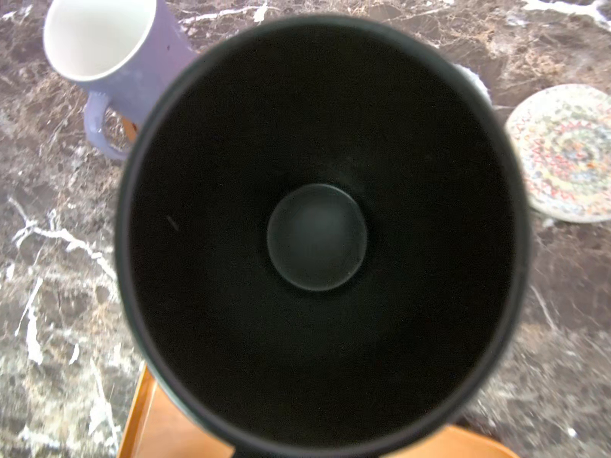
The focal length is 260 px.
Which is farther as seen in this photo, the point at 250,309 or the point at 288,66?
the point at 250,309

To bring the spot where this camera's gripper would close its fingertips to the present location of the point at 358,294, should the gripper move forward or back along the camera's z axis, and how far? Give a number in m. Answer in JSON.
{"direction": "forward", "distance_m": 0.029}

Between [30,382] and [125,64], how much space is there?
293 millimetres

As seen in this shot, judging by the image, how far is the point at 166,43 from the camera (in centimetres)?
18.0

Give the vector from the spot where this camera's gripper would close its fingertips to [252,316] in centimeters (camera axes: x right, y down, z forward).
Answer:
(-1.7, -1.9, 0.4)

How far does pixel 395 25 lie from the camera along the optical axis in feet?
0.816

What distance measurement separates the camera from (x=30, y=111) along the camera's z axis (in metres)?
0.290

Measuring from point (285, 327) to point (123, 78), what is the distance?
188 mm

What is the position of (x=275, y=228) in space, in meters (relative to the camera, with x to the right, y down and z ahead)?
(-0.017, 0.000, 0.145)

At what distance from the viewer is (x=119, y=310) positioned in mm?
242

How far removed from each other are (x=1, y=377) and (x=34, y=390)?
0.042 metres

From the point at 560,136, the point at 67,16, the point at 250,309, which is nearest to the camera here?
the point at 250,309

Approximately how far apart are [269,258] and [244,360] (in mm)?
67

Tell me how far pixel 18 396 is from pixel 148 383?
0.476ft

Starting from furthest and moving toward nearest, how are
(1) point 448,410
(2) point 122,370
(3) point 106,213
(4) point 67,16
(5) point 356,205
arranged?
(3) point 106,213 > (2) point 122,370 > (4) point 67,16 > (5) point 356,205 > (1) point 448,410

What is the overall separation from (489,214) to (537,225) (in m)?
0.205

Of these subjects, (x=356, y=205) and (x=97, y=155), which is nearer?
(x=356, y=205)

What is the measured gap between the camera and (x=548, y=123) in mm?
212

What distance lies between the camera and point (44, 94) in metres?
0.292

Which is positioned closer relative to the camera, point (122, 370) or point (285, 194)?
point (285, 194)

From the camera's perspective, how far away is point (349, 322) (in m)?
0.107

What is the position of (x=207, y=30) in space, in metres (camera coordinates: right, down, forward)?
(-0.106, -0.200, 0.276)

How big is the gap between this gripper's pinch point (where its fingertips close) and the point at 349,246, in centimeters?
7.0

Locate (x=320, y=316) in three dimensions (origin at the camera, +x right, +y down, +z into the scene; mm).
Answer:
(7, 38, 118)

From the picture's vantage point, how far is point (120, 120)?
0.274m

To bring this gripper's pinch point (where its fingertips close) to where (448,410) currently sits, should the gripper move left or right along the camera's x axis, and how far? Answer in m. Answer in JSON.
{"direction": "right", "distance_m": 0.031}

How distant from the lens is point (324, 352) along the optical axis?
0.093 m
